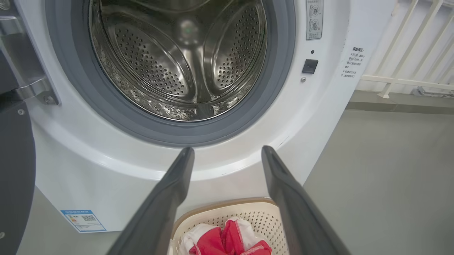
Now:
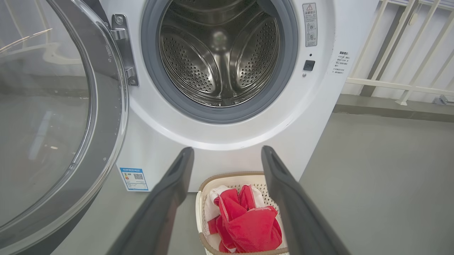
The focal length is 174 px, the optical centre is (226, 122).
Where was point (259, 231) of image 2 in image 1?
out of view
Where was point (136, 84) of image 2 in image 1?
[55, 102]
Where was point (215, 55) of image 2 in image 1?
[184, 50]
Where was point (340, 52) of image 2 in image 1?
[353, 48]
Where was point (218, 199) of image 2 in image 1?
[195, 249]
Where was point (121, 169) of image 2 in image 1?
[63, 212]
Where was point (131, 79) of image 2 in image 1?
[46, 95]
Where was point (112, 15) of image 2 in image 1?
out of view
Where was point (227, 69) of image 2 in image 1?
[201, 68]
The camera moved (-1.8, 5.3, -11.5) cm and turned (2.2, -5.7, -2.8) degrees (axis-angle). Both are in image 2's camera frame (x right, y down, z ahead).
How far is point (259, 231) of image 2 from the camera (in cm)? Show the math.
Same point in image 1: out of view, so can't triangulate
Estimated depth ≈ 38.0 cm
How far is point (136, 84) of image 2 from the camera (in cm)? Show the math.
Same point in image 1: (55, 102)
Lens distortion: too large to triangulate
Estimated depth ≈ 37.0 cm
